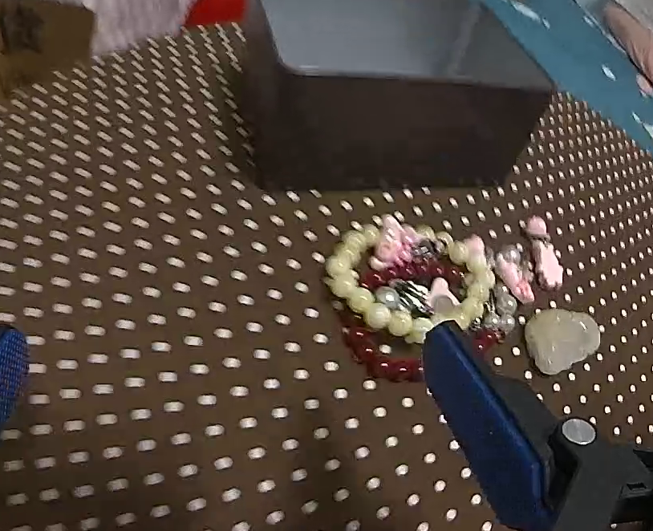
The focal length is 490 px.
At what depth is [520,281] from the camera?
218mm

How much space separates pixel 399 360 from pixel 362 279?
3.9cm

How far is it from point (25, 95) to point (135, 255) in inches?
5.17

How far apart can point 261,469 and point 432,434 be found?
0.214ft

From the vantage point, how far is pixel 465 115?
0.215 meters

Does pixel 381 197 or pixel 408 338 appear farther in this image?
pixel 381 197

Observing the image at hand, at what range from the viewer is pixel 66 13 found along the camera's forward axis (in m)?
0.672

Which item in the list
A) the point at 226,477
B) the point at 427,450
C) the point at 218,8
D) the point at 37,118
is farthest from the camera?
the point at 218,8

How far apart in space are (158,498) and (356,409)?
7.7 cm

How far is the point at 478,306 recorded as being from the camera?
19.9 centimetres

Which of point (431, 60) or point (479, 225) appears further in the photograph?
point (479, 225)

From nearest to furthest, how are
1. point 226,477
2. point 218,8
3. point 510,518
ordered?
1. point 510,518
2. point 226,477
3. point 218,8

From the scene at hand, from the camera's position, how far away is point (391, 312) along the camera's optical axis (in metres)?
0.189

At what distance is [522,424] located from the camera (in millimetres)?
83

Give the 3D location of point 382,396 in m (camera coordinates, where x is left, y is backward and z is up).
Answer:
(-0.022, -0.184, -0.050)

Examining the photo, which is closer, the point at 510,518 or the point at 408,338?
the point at 510,518

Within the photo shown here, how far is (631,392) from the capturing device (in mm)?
209

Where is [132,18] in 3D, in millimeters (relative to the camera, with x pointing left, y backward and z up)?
(276, -620, 361)

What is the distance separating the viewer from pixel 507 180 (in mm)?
274

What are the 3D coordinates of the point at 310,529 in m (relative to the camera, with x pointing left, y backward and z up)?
(0.001, -0.150, -0.089)

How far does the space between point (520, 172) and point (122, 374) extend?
243 millimetres

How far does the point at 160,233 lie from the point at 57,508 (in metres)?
0.120

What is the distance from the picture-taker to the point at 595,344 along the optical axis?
210 mm
